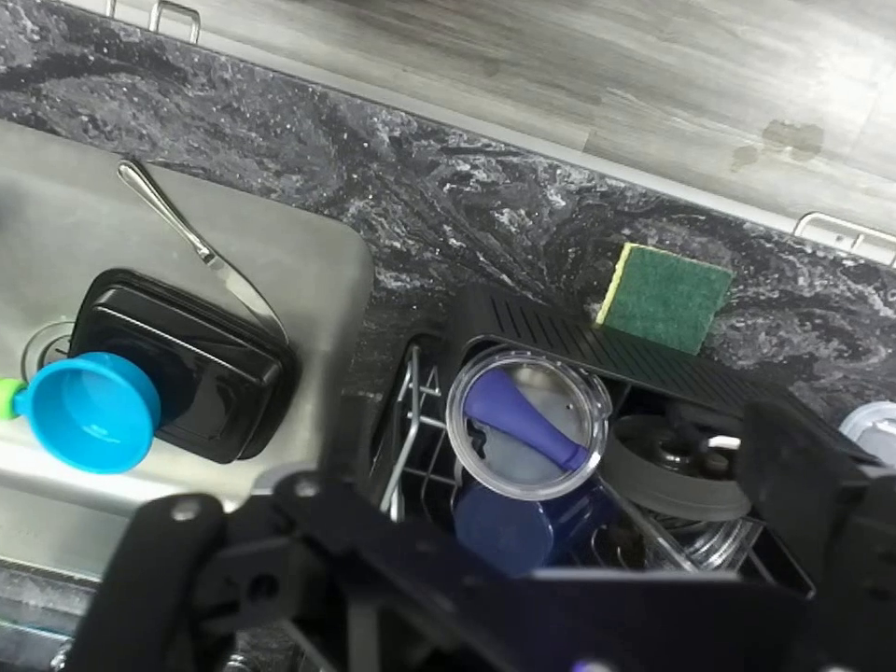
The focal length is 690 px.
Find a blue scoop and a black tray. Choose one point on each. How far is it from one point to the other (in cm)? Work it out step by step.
Blue scoop: pixel (95, 411), depth ≈ 64.5 cm
Black tray: pixel (206, 351), depth ≈ 63.9 cm
Offset in the image plane ≈ 12.0 cm
Depth offset = 64.5 - 63.9 = 0.6 cm
Straight-line distance = √(offset in the image plane² + depth offset²) = √(12.0² + 0.6²) = 12.0 cm
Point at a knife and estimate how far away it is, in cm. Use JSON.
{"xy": [192, 239], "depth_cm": 63.9}
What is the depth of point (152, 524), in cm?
10.4
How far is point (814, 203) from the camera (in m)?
0.652
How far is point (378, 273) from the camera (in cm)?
51.1
